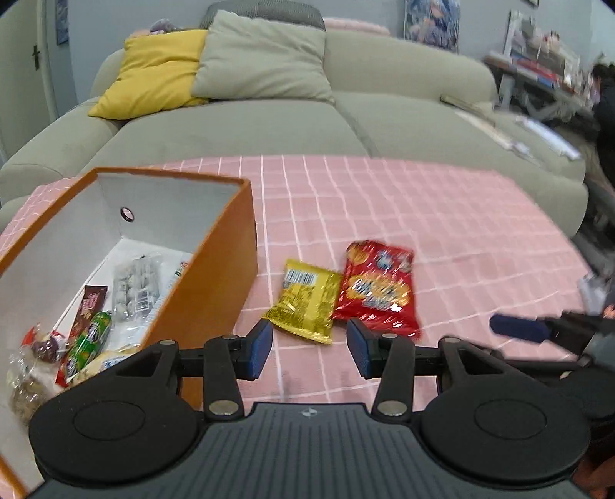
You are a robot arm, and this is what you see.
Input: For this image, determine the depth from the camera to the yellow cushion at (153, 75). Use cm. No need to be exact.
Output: 67cm, roughly.
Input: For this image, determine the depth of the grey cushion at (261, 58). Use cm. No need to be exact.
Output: 71cm, roughly.
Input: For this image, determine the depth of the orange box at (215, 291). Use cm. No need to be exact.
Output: 20cm, roughly.
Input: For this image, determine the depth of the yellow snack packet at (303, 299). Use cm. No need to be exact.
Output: 27cm, roughly.
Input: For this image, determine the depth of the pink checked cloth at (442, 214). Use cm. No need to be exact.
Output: 41cm, roughly.
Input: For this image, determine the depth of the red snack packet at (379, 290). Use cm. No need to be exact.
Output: 27cm, roughly.
